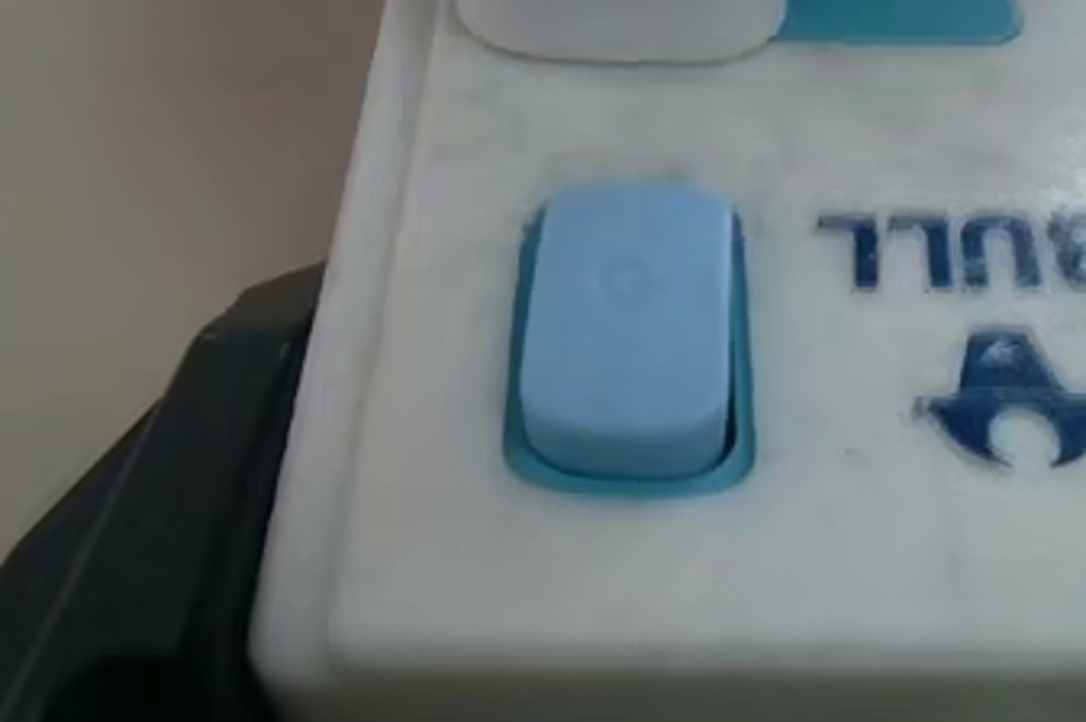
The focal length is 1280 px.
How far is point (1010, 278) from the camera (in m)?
0.07
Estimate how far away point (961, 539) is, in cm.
6.5
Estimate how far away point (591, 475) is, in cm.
6.7
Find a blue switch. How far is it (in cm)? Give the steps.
Position in the image: (626, 311)
Opposite edges: (522, 328), (731, 334)
Size in pixels = sqrt((731 - 522)^2 + (334 - 328)^2) = 209 px
Real size ≈ 1.1 cm
Depth = focal length * real size / size in pixels = 1280 * 1.1 / 209 = 6.7 cm
